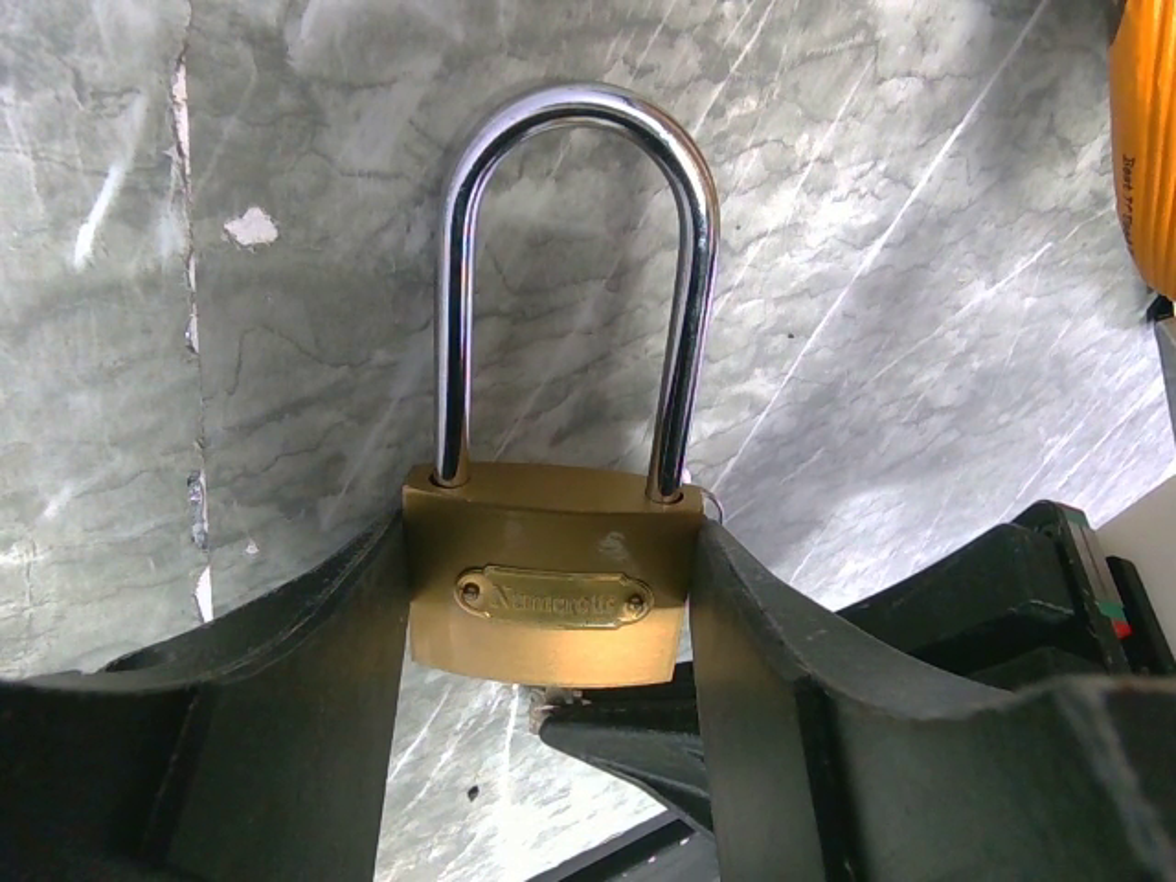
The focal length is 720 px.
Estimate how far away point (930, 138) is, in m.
0.177
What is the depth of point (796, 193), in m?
0.163
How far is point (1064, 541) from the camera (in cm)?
14.2
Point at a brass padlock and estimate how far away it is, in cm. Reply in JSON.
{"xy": [548, 570], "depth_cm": 13.8}
